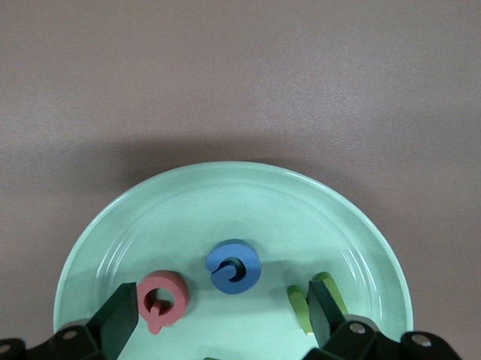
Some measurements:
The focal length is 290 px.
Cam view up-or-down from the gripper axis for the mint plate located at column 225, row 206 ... Up
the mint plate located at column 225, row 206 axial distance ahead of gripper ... 1.1 centimetres
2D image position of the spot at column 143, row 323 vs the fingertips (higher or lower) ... Lower
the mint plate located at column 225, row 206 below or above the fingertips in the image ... Above
